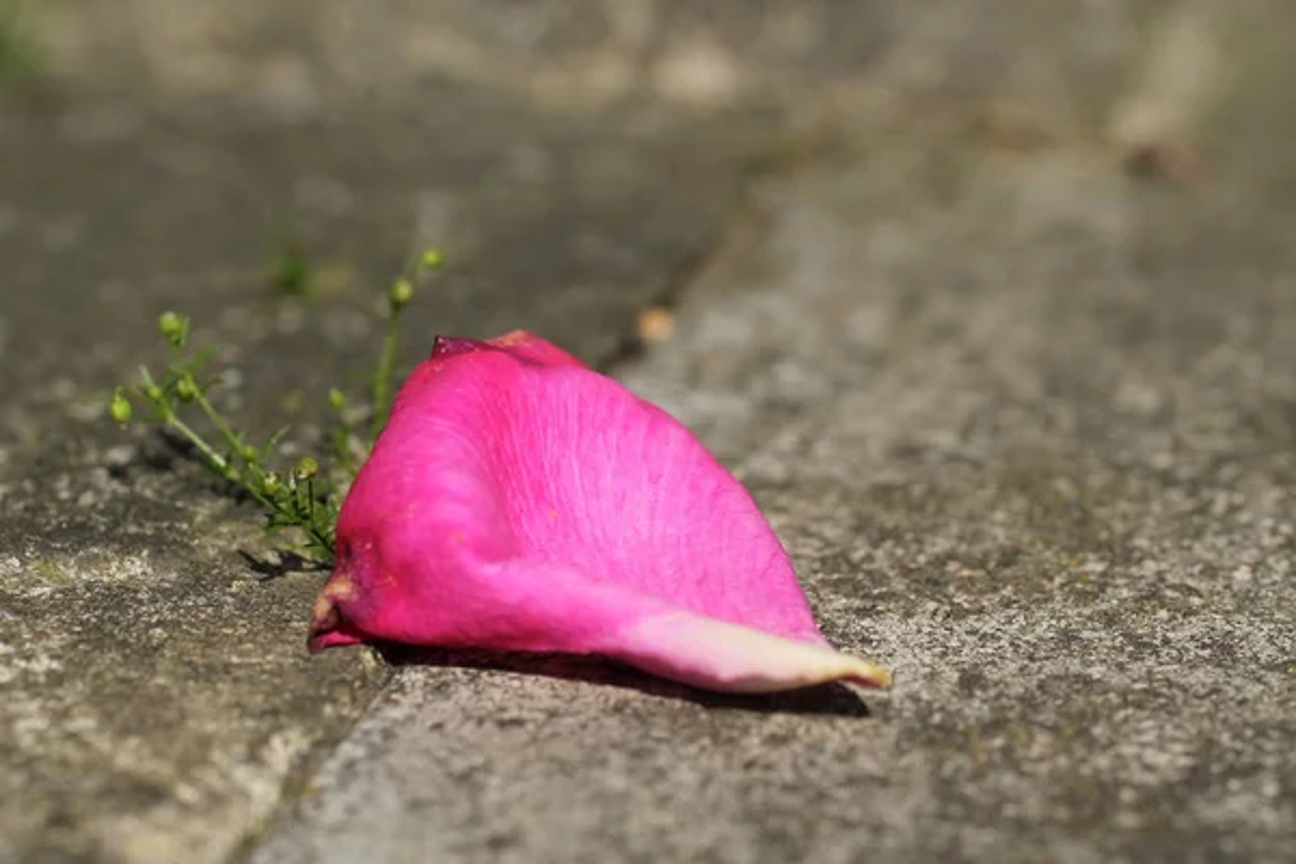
Input: Estimate the distance from the camera to the thin green stem near (385, 376). Write numbers in words.
Output: Twenty-one centimetres.
Input: For my depth test, please say which of pixel (137, 253) and the pink rose petal near (564, 532) is the farther object.
Output: Pixel (137, 253).
Input: Check whether the distance from the camera to the green weed sprout near (251, 459) is below 50 centimetres.
Output: Yes.
Input: Does pixel (1018, 474) lie farther from the camera than pixel (471, 264)?
Output: No.
Input: In this picture, how far from the camera is pixel (977, 439)? Write numbers in words.
Output: Twenty-three centimetres.
Input: how far is the green weed sprout near (251, 459) from the pink rose petal near (564, 532) in real life
Write numbers in words.
Output: Three centimetres.
Input: How far does pixel (137, 253) sit from the thin green stem near (385, 376)? Write numbers in words.
Output: Eight centimetres.
